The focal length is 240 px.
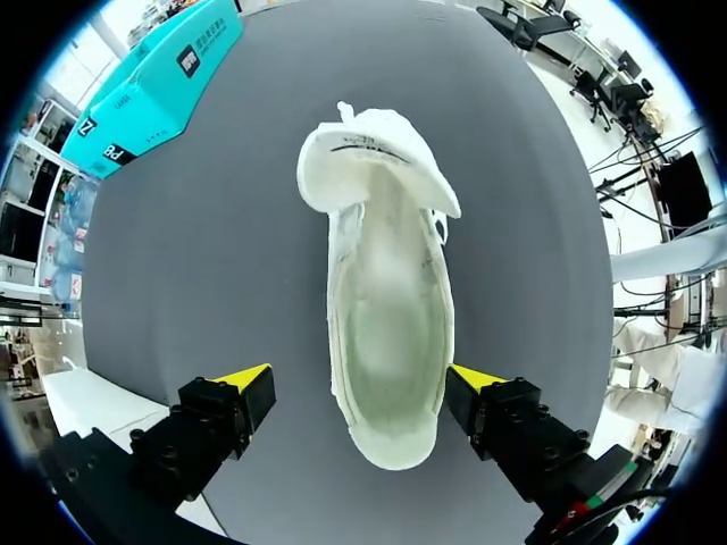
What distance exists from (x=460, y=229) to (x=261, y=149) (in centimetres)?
24.7

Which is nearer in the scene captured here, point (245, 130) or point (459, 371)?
point (459, 371)

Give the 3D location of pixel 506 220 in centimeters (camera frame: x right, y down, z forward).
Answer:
(16.5, -6.6, 23.2)

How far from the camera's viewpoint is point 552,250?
22.9cm

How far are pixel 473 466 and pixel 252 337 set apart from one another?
0.300 meters

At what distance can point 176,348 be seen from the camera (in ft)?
0.710

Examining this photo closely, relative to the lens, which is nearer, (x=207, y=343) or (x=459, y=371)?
(x=459, y=371)

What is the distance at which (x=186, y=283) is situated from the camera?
225 millimetres

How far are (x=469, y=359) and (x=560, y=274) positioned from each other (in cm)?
16.7

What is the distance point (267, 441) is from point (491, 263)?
0.311 metres

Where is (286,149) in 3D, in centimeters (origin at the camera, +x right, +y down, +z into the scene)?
(-8.6, -15.1, 24.1)

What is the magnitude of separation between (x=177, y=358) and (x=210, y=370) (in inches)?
2.14

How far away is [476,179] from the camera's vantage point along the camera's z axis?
0.237 m

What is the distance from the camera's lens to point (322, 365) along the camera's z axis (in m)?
0.217

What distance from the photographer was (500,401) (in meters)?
0.060

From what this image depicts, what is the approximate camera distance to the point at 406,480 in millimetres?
202

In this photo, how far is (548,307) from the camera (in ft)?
0.729

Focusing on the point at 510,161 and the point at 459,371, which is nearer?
the point at 459,371

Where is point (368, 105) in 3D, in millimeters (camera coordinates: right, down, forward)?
(10, -222, 249)

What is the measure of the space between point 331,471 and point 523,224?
361 mm

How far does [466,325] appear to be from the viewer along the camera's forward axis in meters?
0.221

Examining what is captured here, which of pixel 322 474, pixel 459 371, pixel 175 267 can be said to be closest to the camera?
pixel 459 371

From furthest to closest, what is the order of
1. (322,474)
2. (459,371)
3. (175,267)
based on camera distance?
(175,267) > (322,474) > (459,371)
